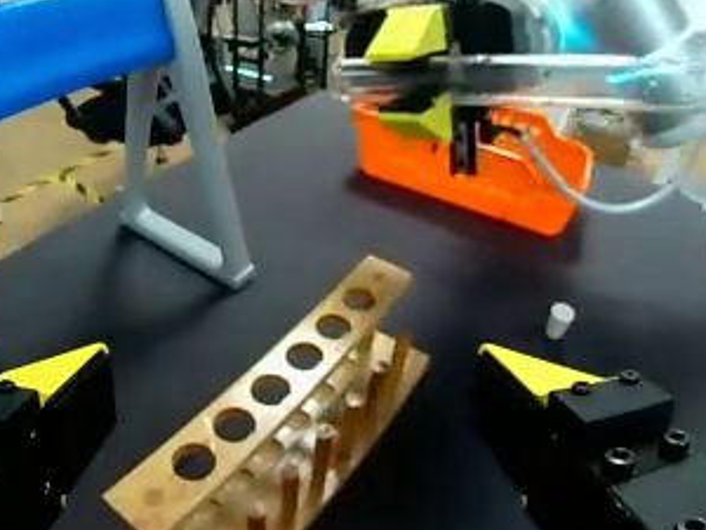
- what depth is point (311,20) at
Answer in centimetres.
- Looks like 278.8 cm.
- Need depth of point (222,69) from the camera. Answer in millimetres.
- It's roughly 1566 mm from the lens.
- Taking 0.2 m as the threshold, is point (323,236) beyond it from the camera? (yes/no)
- yes
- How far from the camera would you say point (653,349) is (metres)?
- It's about 0.419 m away.
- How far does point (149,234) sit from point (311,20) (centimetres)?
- Estimated: 273.3 cm.
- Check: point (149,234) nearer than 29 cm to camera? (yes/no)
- no
